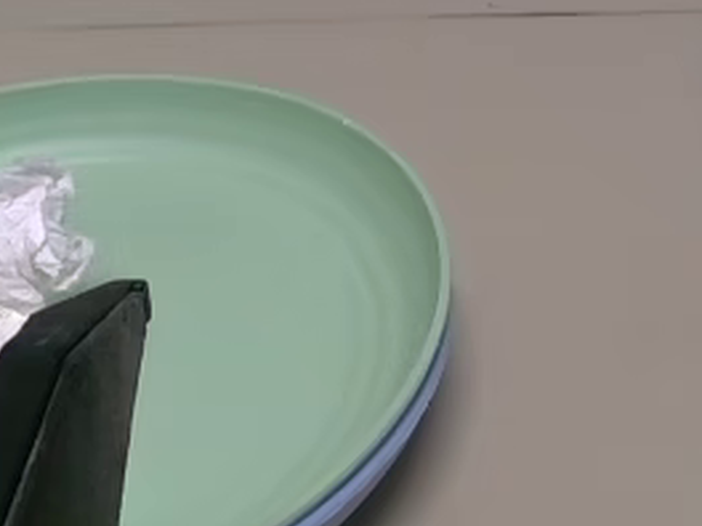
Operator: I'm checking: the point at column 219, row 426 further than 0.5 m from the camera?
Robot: no
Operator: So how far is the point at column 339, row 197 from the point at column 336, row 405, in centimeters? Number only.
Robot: 6.8
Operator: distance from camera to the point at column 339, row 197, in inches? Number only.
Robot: 10.3
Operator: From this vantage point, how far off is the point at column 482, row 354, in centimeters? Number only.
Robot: 24.9
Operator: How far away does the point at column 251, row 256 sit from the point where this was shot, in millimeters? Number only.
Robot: 260
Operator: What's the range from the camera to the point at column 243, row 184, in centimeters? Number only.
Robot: 28.2
